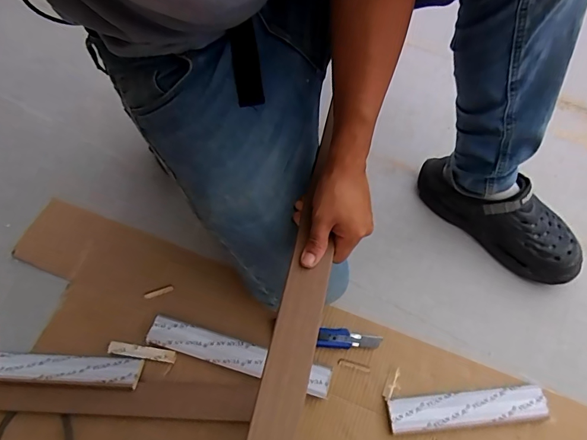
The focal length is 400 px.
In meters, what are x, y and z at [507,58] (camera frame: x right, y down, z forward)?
(0.253, -0.192, 0.476)

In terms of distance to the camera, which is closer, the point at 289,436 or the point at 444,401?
the point at 289,436

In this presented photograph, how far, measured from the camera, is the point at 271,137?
1.677ft

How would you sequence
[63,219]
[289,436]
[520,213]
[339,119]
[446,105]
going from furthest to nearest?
[446,105] → [63,219] → [520,213] → [339,119] → [289,436]

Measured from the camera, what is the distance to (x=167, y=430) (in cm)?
58.9

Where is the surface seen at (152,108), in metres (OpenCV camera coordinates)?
(-0.178, -0.141, 0.508)

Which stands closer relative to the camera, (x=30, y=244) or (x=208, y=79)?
(x=208, y=79)

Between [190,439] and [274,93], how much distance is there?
1.624 ft

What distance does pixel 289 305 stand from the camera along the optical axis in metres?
0.449

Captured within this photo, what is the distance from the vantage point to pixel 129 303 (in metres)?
0.668

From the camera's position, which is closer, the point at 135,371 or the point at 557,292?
the point at 135,371

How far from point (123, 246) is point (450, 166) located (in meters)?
0.587

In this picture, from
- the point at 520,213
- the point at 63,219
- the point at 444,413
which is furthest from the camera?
the point at 63,219

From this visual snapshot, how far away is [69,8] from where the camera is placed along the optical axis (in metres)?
0.394

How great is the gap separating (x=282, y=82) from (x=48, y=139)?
23.95 inches

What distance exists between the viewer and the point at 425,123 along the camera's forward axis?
0.843 metres

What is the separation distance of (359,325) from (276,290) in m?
0.164

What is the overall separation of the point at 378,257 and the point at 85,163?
584 mm

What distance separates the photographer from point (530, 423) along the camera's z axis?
594 millimetres

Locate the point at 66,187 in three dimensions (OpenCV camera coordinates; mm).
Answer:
(-428, -62, 757)

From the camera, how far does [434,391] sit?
0.611m

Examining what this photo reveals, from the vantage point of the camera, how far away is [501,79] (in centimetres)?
50.1

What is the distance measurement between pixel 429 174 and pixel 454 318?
0.257 metres
